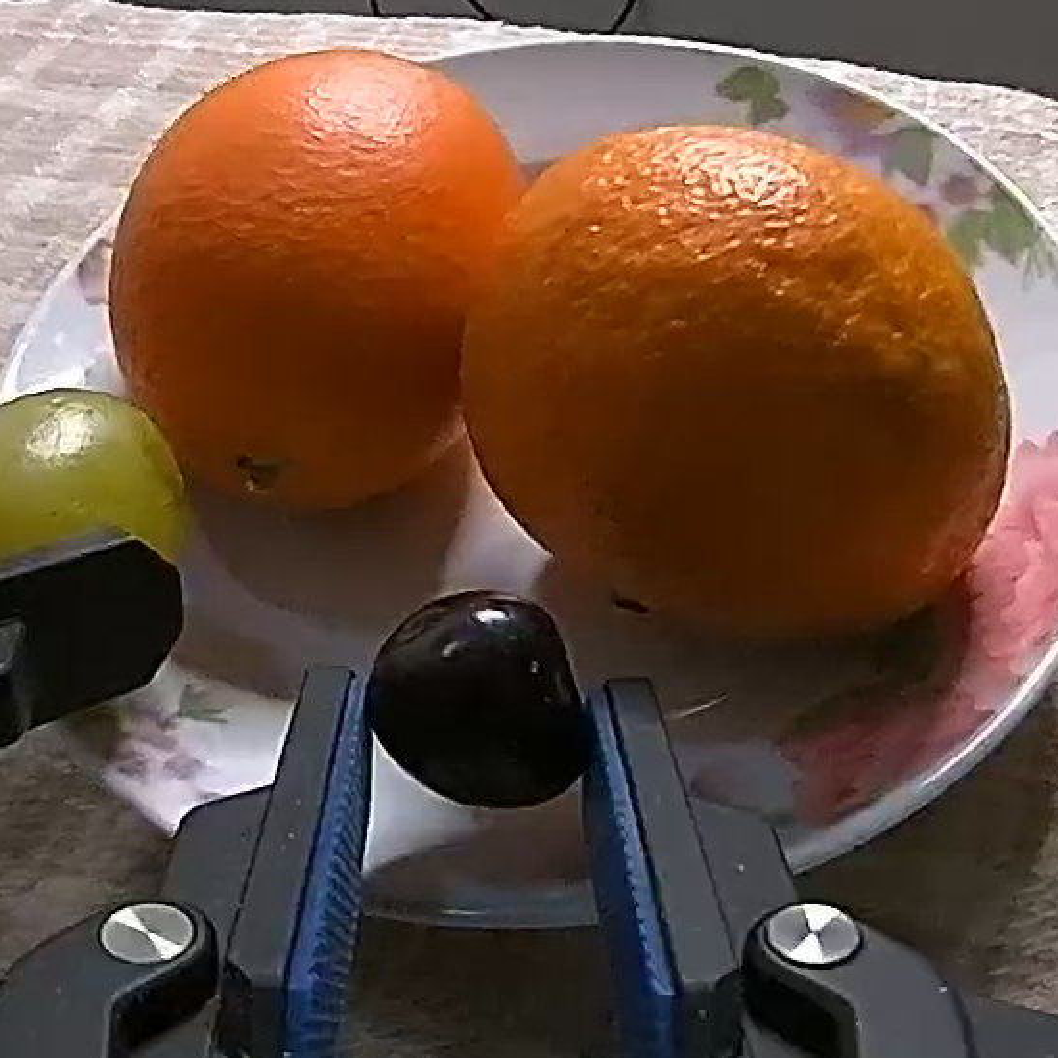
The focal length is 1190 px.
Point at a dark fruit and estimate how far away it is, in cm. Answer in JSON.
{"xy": [480, 697], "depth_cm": 11.4}
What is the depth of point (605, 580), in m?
0.141
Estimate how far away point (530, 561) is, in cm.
18.6
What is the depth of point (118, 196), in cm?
28.4
